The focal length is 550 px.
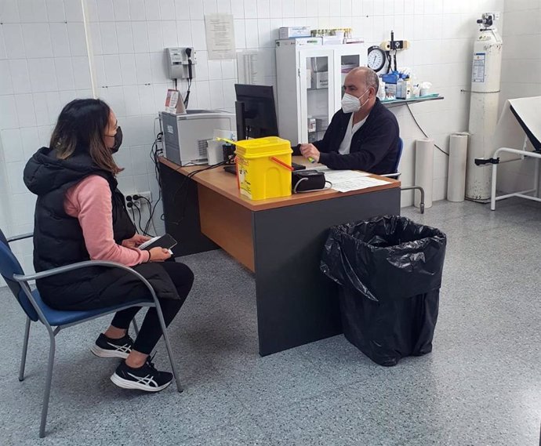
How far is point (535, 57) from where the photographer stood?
4688 mm

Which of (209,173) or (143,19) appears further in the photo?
(143,19)

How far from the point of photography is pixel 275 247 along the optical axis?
2.47m

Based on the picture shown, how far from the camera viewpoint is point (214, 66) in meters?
3.92

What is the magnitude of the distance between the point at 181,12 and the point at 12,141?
4.59 ft

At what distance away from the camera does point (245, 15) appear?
394cm

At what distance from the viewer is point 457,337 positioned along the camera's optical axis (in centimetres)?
269

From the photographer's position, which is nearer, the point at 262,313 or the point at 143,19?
the point at 262,313

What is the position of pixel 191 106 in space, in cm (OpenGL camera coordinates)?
(-56, 83, -393)

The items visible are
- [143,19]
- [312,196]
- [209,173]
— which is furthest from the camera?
[143,19]

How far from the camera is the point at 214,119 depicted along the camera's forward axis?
3.36 metres

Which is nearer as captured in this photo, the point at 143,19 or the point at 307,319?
the point at 307,319

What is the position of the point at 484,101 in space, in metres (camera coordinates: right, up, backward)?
(1.85, 1.05, -4.76)

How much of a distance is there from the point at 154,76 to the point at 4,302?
175 centimetres

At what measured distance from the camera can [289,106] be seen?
4062 mm

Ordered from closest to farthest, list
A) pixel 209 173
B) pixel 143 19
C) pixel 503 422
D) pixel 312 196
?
pixel 503 422 → pixel 312 196 → pixel 209 173 → pixel 143 19

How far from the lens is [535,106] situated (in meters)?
4.42

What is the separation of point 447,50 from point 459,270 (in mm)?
2249

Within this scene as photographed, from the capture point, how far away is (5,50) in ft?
10.7

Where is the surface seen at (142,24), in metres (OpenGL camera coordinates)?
(-0.85, 1.32, -3.65)

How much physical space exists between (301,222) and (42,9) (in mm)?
2154

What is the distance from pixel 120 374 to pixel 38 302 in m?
0.45

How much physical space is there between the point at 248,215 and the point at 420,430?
1.49 m
